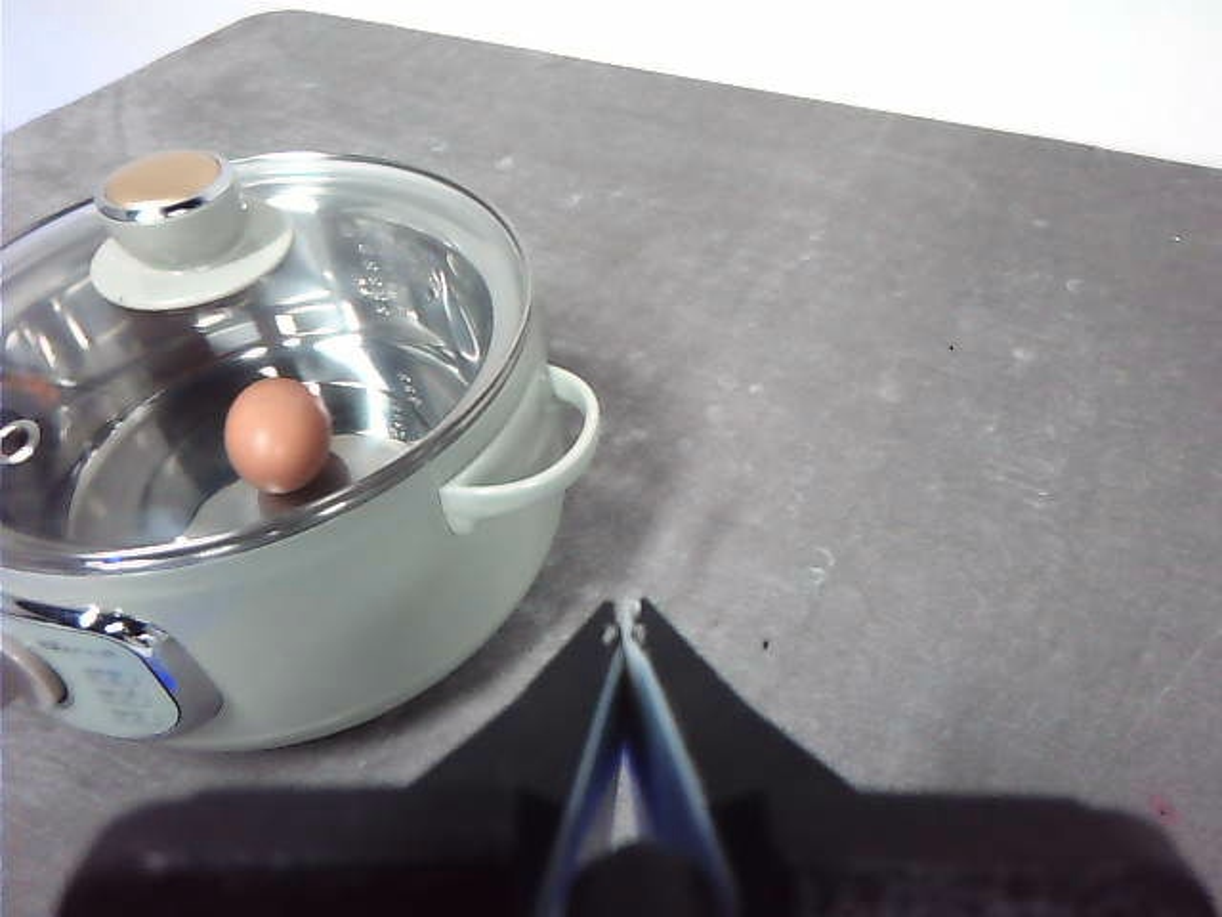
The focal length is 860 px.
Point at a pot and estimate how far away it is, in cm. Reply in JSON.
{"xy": [193, 610], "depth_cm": 26.6}
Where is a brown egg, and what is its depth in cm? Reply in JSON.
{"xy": [277, 425], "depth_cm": 36.1}
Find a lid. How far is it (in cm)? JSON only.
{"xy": [358, 277], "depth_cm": 40.9}
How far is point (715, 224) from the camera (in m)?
0.61
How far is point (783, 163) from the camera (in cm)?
66.7
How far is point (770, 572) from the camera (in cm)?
40.5
